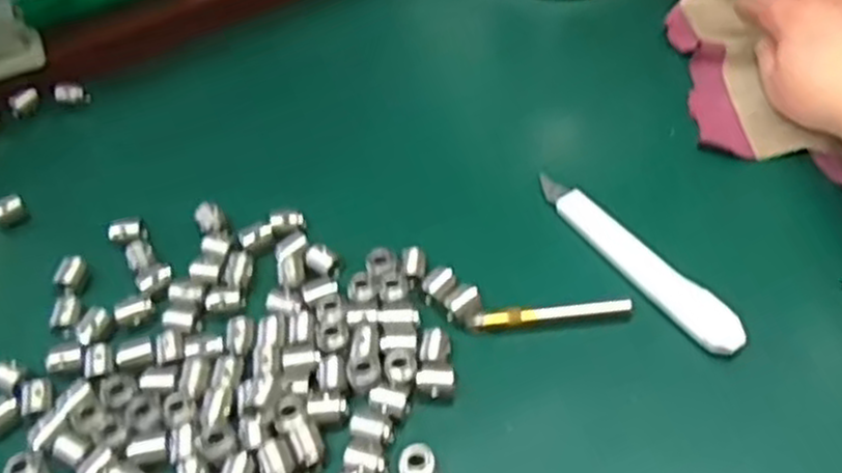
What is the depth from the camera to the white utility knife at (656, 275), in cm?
42.6
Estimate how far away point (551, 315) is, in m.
0.41
